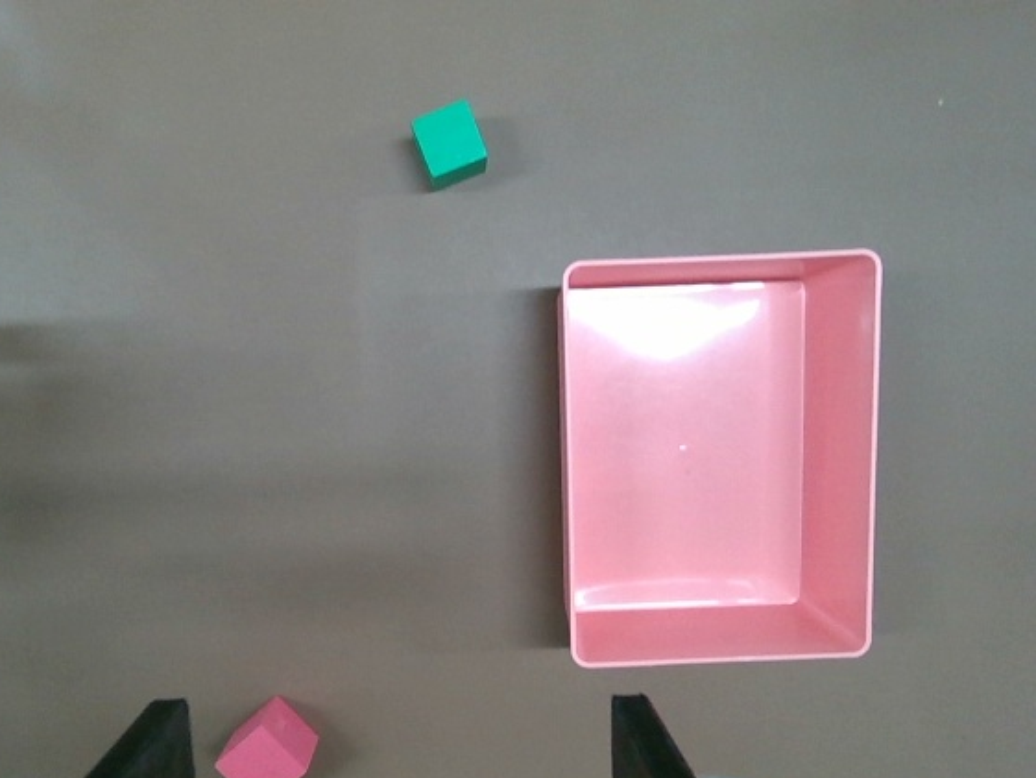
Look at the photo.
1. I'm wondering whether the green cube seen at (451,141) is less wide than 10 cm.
Yes
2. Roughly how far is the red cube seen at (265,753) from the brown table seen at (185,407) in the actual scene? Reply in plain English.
Roughly 31.8 cm.
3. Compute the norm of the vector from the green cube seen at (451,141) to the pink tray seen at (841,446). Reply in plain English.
Straight line: 41.1 cm.
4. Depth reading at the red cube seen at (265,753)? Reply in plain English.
62.8 cm, roughly.
